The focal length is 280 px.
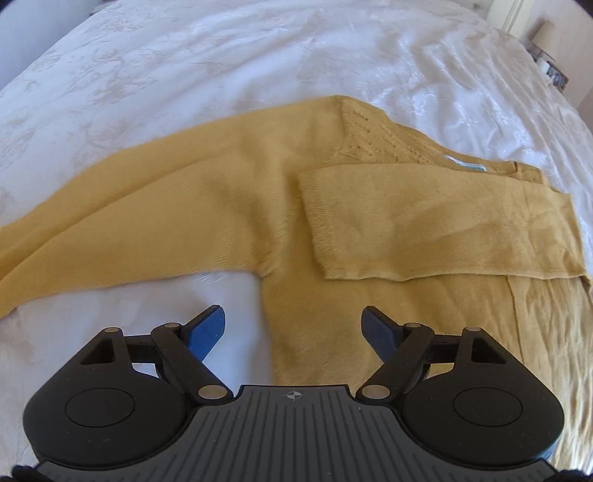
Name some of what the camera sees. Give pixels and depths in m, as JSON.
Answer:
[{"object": "mustard yellow knit sweater", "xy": [230, 193], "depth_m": 0.182}, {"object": "white bedspread", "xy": [185, 48], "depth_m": 0.277}]

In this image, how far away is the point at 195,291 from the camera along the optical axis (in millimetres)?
158

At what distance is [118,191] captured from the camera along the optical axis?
0.170 meters

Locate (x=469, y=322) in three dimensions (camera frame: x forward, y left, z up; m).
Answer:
(0.167, -0.128, -0.054)

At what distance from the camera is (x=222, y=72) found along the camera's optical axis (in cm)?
25.5

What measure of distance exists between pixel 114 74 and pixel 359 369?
1.349 feet

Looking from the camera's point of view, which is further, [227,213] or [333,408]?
[227,213]

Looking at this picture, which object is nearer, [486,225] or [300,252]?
[300,252]

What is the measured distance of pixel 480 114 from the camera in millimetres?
293

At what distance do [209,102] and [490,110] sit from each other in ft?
1.314

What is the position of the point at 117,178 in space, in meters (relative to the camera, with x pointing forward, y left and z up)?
(0.175, 0.135, 0.052)

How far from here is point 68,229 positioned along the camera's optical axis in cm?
14.3

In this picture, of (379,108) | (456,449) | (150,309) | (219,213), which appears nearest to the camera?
(456,449)

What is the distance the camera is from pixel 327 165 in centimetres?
20.5

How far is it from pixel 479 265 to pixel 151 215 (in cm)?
24.7

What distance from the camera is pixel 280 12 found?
1.230 feet

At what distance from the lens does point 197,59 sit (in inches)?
10.50

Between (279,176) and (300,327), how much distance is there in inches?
4.15
